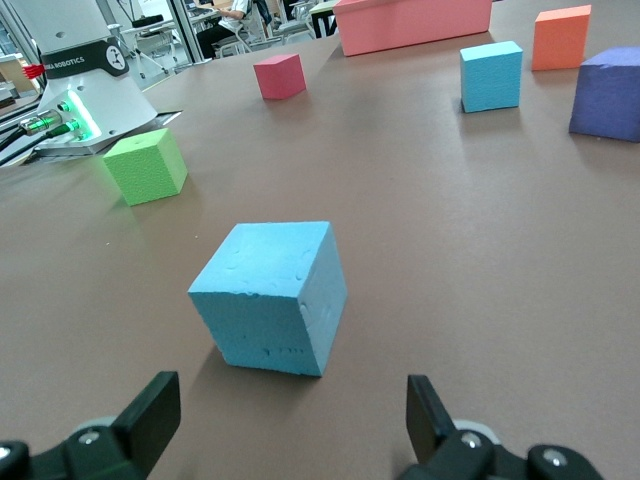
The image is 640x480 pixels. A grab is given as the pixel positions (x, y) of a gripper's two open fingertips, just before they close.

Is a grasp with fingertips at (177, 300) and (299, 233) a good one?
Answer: No

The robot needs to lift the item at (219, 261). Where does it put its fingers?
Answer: [[211, 346], [341, 259]]

